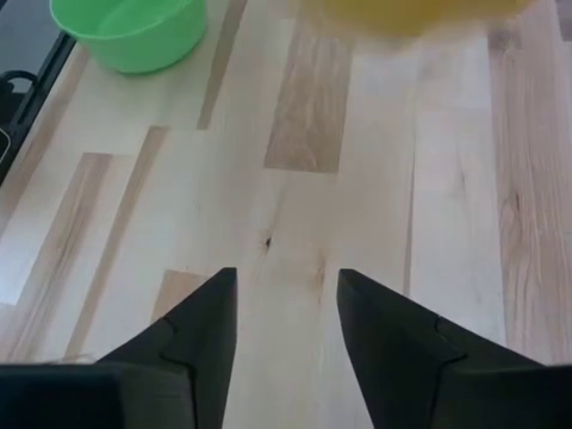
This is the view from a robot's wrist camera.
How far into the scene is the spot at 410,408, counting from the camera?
0.070 m
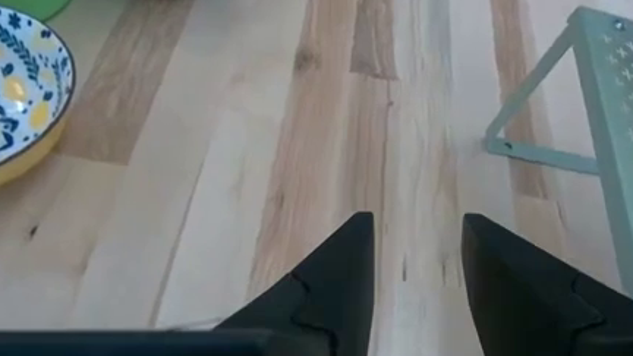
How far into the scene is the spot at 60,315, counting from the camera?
0.267 m
